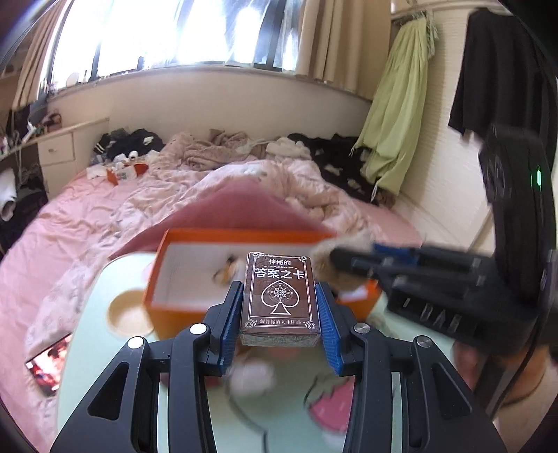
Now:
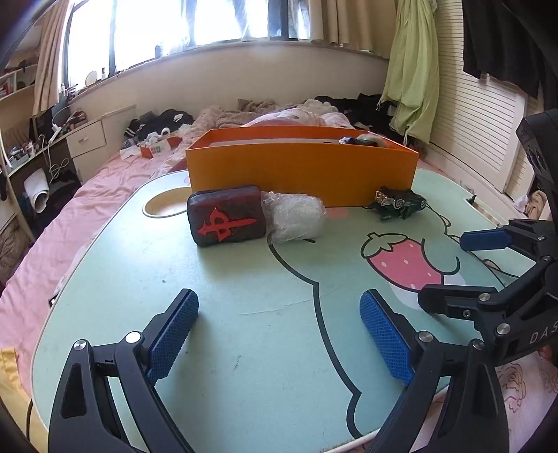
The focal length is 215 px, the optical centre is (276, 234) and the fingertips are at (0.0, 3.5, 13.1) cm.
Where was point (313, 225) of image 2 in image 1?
[265, 388]
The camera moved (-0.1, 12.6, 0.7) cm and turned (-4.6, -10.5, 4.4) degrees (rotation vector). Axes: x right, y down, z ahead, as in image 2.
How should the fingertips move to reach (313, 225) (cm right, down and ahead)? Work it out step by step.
Match in image 1: (265, 388)
Lens distortion: too large to triangulate
Estimated depth: about 16.0 cm
Right of the camera = (x - centre x) * depth / focal length = (313 - 276) * 16.0 / 215 = 2.8 cm
Down from the camera = (y - centre y) * depth / focal length = (225 - 234) * 16.0 / 215 = -0.7 cm
Offset = (right, down, depth) - fingertips = (2.8, -0.7, 16.0) - (0.0, 3.5, 13.1) = (2.8, -4.2, 2.9) cm
Is that point where the fingertips would close? no
